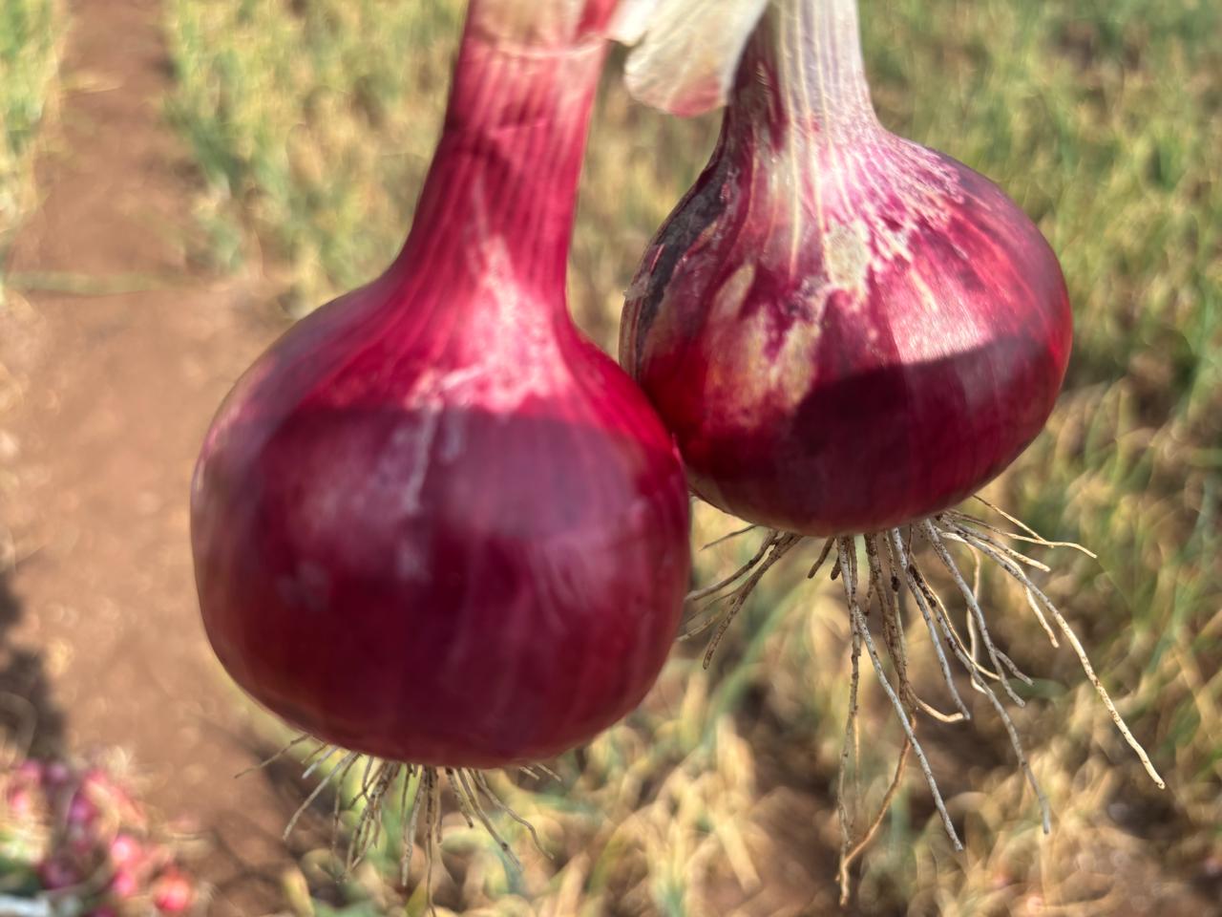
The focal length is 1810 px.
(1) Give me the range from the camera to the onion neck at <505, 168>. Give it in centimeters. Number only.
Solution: 28.7
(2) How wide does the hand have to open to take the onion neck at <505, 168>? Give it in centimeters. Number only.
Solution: 2.3
